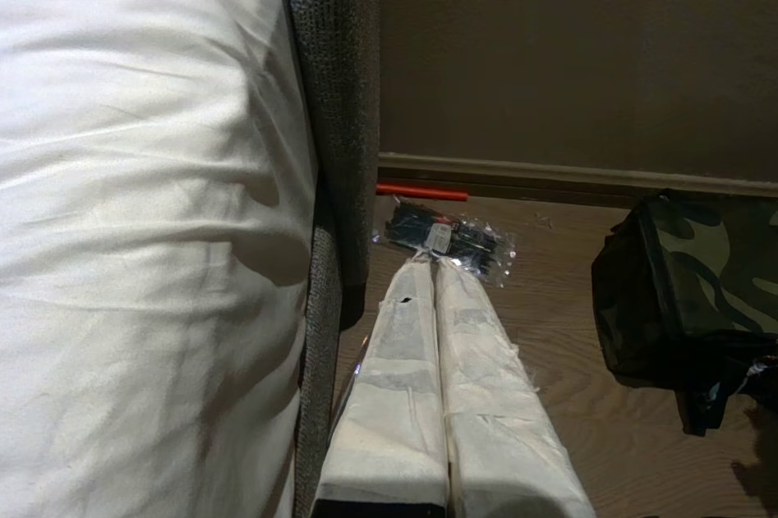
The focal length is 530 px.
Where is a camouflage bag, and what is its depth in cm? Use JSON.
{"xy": [751, 280], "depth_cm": 64.8}
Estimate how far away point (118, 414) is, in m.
0.19
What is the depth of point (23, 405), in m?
0.17
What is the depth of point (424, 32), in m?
0.65
